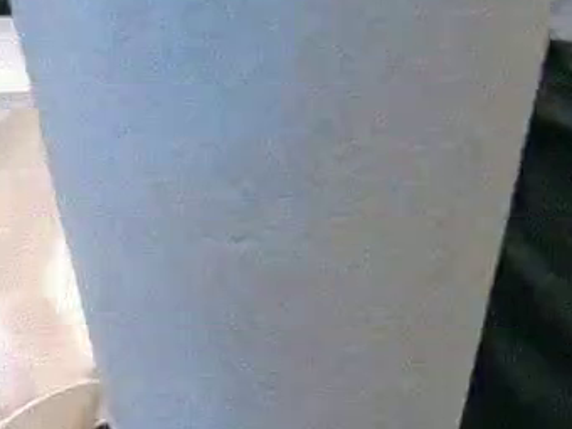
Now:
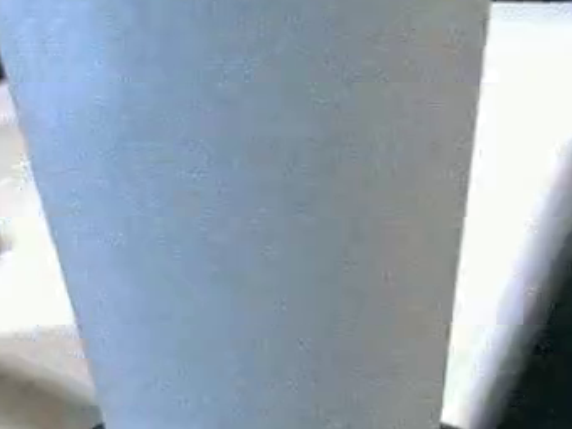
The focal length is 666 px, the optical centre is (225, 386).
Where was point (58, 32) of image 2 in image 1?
moved
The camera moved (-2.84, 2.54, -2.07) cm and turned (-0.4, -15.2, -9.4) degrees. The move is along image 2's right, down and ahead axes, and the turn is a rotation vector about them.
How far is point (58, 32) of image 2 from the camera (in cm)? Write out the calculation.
Same point in image 1: it moved, so can't triangulate
Depth ≈ 4.8 cm
